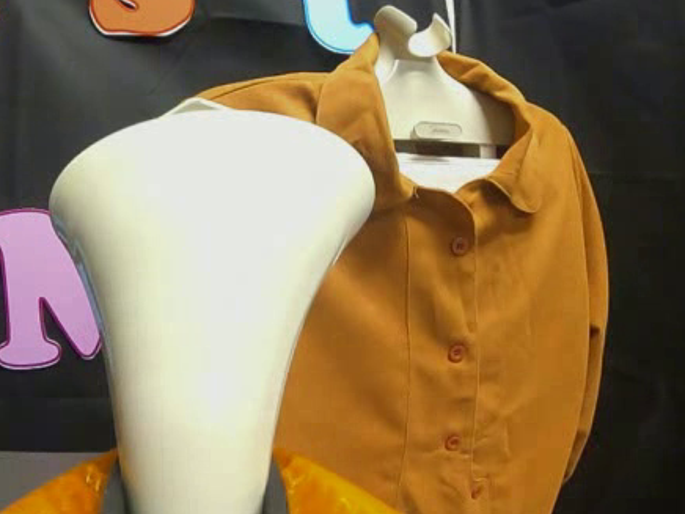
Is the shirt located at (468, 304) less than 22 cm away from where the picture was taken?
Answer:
Nope
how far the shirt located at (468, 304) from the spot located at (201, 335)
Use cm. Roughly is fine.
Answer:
I get 35 cm.
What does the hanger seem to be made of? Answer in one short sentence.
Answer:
It seems to be made of white plastic.
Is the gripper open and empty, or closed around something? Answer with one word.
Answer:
Closed
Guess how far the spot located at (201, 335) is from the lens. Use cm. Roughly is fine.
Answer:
11 cm, roughly.
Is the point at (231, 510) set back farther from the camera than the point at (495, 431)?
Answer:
Nope
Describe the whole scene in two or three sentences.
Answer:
A brownish-orange garment with a collar and buttons down the front hangs on a white hanger against a black backdrop. In front of it, a smooth white object that flares out at the top rises between two orange gripper fingers. Parts of colourful cut-out letters can be seen on the backdrop.
